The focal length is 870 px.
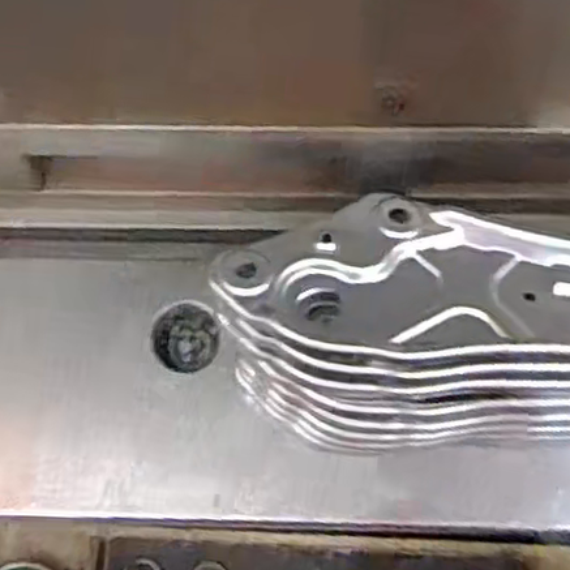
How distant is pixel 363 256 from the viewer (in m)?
0.51

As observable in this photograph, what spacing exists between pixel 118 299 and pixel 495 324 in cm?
25.0

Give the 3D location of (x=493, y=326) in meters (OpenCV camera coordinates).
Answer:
(0.113, 0.022, 0.488)

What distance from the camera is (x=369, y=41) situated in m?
0.52

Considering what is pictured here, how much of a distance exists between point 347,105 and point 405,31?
0.180ft

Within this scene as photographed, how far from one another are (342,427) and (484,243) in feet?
0.44

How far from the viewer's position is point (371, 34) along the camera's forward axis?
51.4 centimetres

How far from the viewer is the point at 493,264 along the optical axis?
1.663 feet

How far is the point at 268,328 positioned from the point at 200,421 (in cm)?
12.5

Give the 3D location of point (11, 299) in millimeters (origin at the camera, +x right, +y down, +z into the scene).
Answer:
(-187, 10, 587)

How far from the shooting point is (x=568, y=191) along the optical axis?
587 mm

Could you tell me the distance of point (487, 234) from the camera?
0.51 metres

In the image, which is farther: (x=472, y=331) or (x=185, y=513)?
(x=185, y=513)

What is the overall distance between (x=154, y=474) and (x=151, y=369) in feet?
0.22

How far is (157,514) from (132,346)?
108 mm

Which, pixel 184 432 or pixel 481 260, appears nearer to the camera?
pixel 481 260

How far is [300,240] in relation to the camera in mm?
509

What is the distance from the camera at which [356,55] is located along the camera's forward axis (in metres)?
0.52

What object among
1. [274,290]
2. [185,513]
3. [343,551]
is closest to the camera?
[274,290]

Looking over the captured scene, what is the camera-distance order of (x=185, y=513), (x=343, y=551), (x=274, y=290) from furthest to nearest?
(x=343, y=551) > (x=185, y=513) > (x=274, y=290)

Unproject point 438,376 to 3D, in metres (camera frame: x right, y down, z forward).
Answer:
(0.082, 0.048, 0.484)

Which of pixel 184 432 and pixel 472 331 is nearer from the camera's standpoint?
pixel 472 331

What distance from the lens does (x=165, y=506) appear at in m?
0.56
